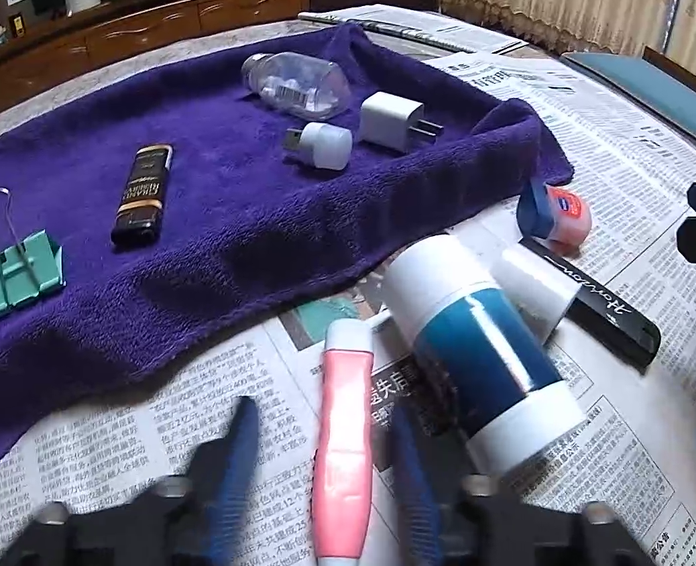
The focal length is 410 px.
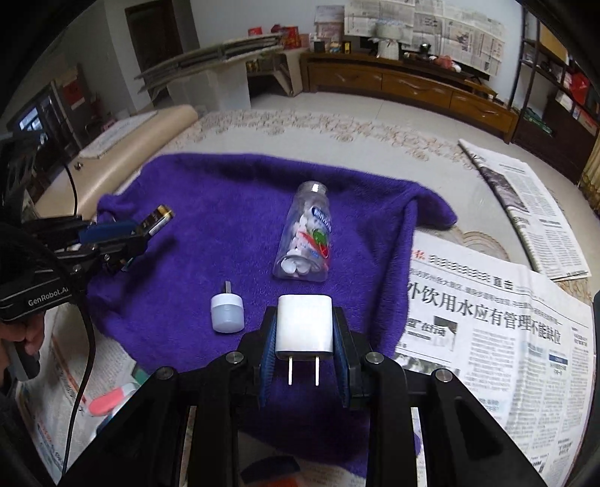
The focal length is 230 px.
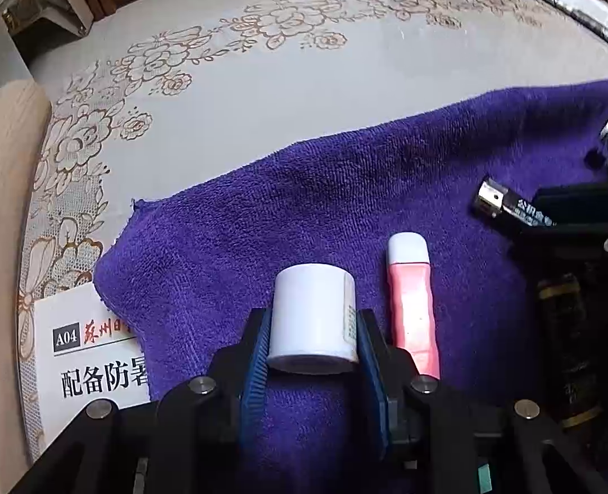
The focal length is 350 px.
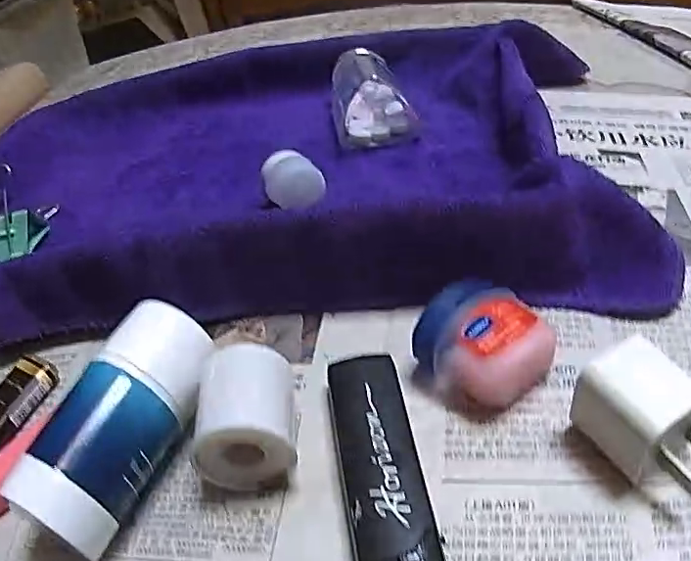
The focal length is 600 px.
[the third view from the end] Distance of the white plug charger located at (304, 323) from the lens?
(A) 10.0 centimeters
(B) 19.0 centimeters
(A)
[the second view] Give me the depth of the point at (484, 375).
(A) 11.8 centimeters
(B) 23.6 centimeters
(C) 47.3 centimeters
(A)
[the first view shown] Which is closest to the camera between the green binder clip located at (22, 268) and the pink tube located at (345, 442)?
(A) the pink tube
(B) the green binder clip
(A)
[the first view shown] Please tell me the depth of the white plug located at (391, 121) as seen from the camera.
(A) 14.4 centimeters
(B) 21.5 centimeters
(B)
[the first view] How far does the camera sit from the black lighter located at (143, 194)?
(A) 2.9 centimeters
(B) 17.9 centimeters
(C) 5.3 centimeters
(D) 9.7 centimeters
(B)
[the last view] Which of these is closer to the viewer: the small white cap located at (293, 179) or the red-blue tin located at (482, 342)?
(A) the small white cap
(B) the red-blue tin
(B)
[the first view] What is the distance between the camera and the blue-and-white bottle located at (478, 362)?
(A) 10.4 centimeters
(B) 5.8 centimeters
(A)
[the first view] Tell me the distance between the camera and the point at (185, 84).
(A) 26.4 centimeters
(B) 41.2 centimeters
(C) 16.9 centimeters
(A)
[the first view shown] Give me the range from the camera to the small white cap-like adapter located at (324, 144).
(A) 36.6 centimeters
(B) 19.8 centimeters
(B)
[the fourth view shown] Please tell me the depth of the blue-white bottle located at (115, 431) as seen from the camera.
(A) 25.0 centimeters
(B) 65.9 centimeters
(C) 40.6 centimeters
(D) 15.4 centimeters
(D)
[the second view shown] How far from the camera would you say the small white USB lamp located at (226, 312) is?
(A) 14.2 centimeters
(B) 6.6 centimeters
(A)
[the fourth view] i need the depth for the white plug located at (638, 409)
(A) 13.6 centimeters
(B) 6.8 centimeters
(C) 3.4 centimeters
(A)
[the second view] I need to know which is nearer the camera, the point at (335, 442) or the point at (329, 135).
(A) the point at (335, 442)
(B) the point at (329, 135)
(A)
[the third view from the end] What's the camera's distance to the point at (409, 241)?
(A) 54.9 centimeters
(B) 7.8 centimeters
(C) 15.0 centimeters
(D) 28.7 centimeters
(C)
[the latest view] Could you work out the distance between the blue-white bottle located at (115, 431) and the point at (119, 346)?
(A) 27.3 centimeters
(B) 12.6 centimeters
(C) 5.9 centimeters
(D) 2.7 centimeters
(D)
